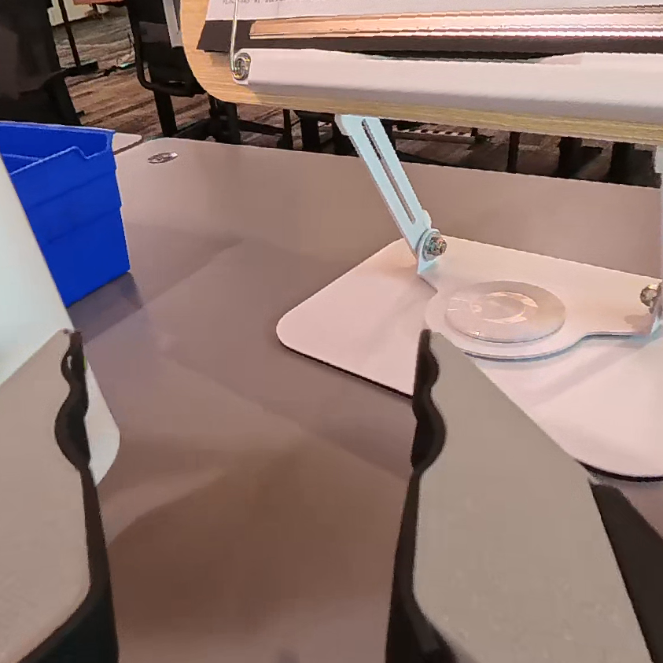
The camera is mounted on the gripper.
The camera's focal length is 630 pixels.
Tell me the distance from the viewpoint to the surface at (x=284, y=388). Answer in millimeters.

About 342 millimeters

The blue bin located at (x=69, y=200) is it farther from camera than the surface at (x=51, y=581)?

Yes

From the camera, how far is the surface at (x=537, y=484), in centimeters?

About 9.2 centimeters

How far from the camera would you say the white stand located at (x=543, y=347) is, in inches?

About 13.5 inches

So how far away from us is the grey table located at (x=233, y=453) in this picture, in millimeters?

About 298 millimeters

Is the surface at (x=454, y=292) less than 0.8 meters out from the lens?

Yes

